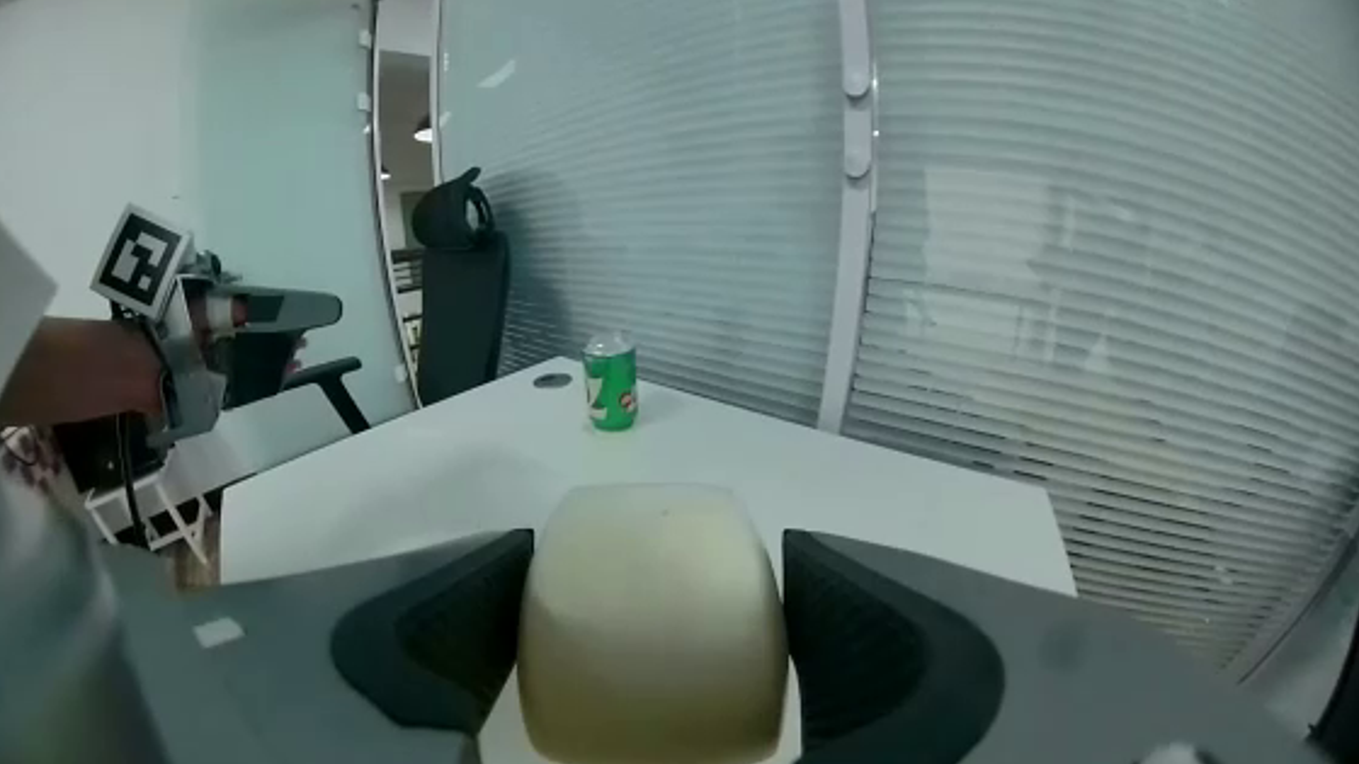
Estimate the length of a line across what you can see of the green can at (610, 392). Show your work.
Physical size ≈ 12.0 cm
Edges: (607, 333), (613, 430)
Size in the image = sqrt((613 - 607)^2 + (430 - 333)^2) = 97 px
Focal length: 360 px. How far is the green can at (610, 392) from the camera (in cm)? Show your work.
Depth = focal length * physical size / size in the image = 360 * 12.0 / 97 = 44.5 cm
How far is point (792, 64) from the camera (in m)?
0.379
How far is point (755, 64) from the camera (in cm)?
40.4
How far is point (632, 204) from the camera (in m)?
0.591
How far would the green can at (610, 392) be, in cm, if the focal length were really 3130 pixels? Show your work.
Depth = focal length * physical size / size in the image = 3130 * 12.0 / 97 = 387.2 cm
